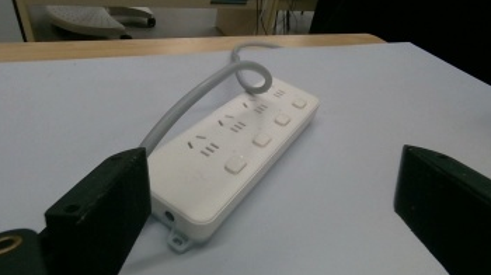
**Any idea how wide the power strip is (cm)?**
Around 7.3 centimetres

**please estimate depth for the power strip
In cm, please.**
Around 25.1 centimetres

